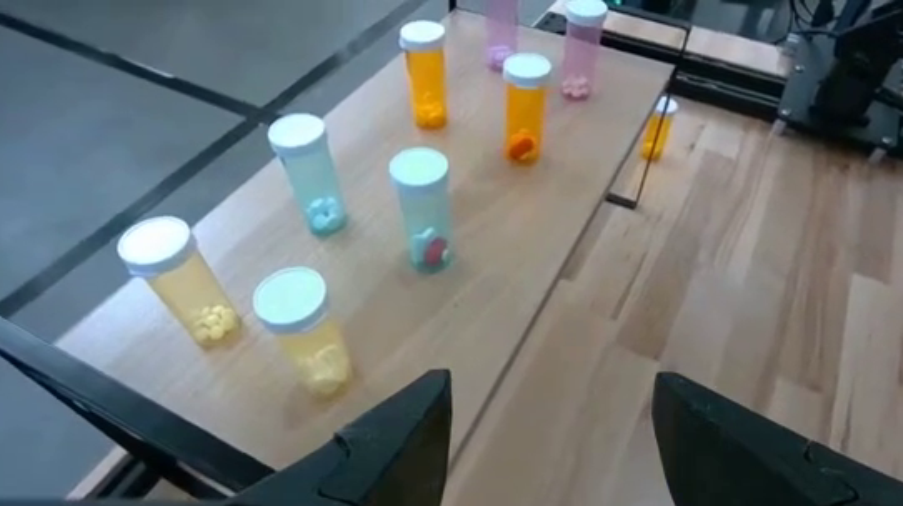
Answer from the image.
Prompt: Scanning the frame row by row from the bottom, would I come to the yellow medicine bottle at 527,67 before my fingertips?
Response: No.

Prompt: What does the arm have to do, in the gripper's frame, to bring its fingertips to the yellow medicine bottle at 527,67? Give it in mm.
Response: Left by 3 mm, up by 77 mm, forward by 229 mm.

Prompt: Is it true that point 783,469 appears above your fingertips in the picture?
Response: No.

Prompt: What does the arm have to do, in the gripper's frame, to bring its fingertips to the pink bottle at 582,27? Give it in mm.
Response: Right by 34 mm, up by 105 mm, forward by 293 mm.

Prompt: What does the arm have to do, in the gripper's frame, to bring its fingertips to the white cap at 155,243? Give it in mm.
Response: Left by 151 mm, up by 6 mm, forward by 108 mm.

